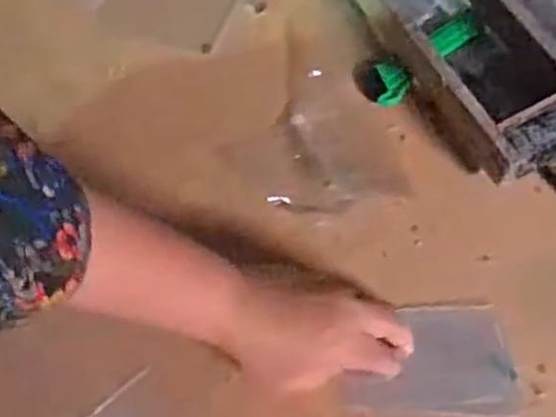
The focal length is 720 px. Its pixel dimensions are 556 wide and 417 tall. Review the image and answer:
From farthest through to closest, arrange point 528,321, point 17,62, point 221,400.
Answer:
point 17,62 > point 528,321 > point 221,400

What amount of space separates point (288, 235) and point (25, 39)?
28.4 centimetres

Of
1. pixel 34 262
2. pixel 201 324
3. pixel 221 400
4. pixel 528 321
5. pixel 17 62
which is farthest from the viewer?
pixel 17 62

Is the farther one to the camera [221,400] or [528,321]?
[528,321]

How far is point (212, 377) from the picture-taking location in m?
0.47

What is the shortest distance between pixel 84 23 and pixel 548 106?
1.234 ft

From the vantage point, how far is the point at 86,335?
1.521ft

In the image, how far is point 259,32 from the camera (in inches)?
24.11

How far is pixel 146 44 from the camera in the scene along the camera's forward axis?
59.9 centimetres

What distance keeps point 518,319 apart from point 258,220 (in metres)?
0.19

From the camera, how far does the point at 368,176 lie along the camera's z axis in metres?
0.56

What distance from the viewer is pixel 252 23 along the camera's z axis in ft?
2.02

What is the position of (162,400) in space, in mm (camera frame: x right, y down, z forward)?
(-75, 124, 463)

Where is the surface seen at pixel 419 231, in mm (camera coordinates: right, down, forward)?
(103, 17, 546)

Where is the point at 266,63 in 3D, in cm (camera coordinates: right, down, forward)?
(-1.0, -12.1, 60.0)

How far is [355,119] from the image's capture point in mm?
584

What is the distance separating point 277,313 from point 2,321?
15.6 centimetres

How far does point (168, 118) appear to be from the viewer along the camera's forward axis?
57.0cm

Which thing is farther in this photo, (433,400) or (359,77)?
(359,77)

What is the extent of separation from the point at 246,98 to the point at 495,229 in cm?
21.4

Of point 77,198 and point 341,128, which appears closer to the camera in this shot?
point 77,198

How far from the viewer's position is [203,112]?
0.57 metres

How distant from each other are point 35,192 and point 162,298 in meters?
0.10
